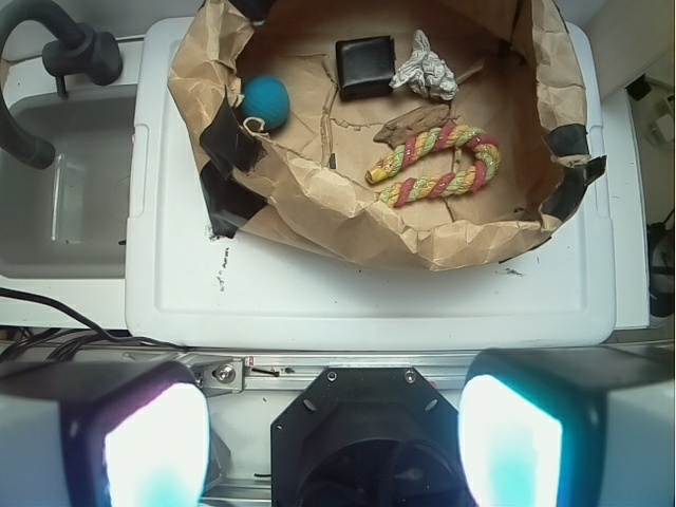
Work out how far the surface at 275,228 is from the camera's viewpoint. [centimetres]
23.7 centimetres
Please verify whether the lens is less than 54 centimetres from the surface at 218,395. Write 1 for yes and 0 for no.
1
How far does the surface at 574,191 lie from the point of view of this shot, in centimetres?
17.4 centimetres
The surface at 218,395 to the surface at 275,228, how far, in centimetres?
14.7 centimetres
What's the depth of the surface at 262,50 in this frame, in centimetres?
28.9 centimetres
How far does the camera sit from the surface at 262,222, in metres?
0.239 metres
